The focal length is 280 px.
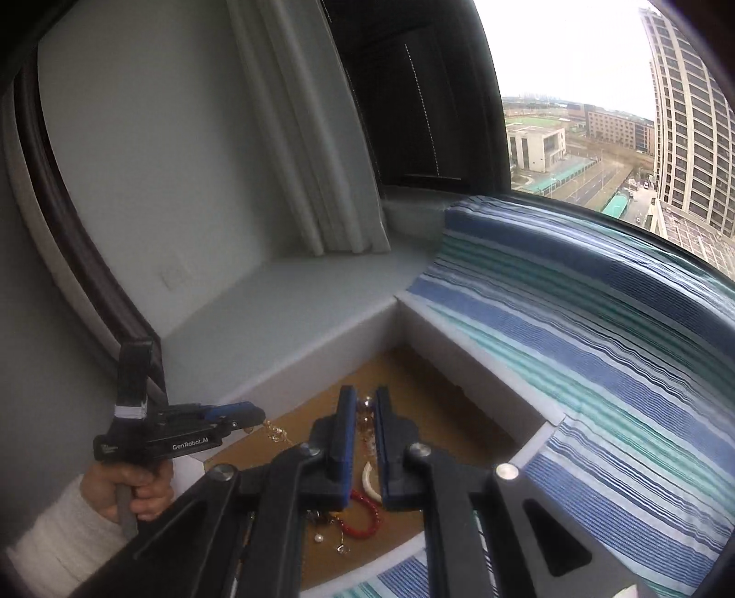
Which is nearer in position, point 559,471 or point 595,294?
point 559,471

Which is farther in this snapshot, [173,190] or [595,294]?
[173,190]

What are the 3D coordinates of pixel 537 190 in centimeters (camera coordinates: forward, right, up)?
(53.5, 41.2, 29.7)

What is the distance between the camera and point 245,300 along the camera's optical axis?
2.574 ft

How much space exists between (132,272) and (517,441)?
3.394 feet

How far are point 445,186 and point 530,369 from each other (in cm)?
54.3

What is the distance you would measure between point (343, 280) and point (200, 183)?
538 mm

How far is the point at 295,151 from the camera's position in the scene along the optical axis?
0.638m

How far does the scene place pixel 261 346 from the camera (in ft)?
2.011

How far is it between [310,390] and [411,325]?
0.199m

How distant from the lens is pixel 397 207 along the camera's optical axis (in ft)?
2.393

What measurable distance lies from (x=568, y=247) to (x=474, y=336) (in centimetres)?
25.6

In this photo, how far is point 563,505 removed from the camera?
228mm

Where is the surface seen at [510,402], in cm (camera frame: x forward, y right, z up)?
(29.4, 17.4, -10.5)

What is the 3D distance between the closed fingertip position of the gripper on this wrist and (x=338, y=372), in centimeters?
34.6

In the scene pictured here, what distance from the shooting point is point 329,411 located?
1.438ft

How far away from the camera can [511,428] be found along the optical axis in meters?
0.317

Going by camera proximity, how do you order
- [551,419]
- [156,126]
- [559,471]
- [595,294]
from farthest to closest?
[156,126]
[595,294]
[559,471]
[551,419]

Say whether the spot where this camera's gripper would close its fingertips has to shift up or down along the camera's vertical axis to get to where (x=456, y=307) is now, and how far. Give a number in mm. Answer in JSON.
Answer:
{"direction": "up", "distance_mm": 50}

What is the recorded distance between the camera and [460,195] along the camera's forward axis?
66.8 centimetres

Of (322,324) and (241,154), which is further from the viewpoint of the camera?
(241,154)

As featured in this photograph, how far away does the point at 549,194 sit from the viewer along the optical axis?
517 millimetres

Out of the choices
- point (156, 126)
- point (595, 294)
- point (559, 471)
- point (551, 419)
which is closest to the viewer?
point (551, 419)

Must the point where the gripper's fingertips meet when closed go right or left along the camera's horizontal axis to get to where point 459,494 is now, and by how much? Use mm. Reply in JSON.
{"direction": "right", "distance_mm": 23}

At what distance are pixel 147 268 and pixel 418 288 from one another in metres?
0.801

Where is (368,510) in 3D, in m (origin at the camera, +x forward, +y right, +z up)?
(0.304, 0.005, -0.254)

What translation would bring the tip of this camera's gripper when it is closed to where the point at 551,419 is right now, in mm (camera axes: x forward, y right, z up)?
(110, 198, -75)
